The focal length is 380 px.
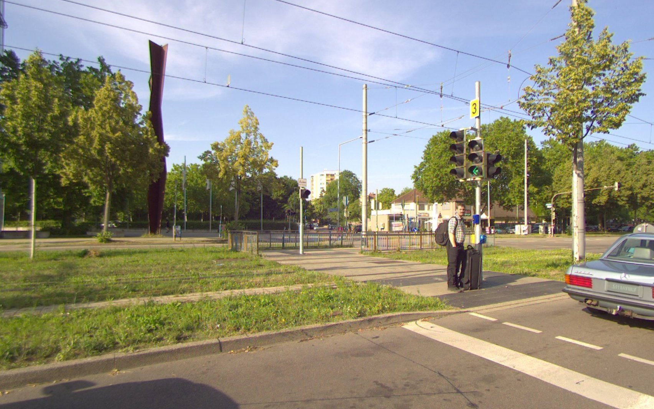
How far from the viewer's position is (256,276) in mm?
8968

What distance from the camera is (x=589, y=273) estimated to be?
16.8 feet

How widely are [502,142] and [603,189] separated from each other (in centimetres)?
1495

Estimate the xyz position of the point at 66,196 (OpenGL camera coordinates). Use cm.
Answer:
(-2318, 65, -3331)

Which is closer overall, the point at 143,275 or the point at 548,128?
the point at 143,275

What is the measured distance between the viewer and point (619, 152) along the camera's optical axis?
224 feet

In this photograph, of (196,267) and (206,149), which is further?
(206,149)

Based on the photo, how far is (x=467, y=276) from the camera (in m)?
7.71

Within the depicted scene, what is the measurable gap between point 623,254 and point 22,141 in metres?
15.5

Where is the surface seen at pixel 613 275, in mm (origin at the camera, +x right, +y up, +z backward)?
(3722, -893, -4937)

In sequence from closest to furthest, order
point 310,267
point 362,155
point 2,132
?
point 310,267 < point 2,132 < point 362,155

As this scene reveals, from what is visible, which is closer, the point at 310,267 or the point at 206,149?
the point at 310,267

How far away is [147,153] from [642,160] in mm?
81312

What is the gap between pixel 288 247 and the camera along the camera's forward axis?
18.5m

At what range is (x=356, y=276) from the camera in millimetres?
8770

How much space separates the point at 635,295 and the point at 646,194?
249 feet

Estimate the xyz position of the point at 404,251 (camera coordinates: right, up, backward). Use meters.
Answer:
(3.32, -1.95, -16.27)

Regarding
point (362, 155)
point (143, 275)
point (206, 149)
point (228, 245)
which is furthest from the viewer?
point (206, 149)

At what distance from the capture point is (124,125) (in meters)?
29.8

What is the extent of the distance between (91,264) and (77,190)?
2778 centimetres

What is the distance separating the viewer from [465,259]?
7704mm

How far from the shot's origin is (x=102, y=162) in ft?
89.2

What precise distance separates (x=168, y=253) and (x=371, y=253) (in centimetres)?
791
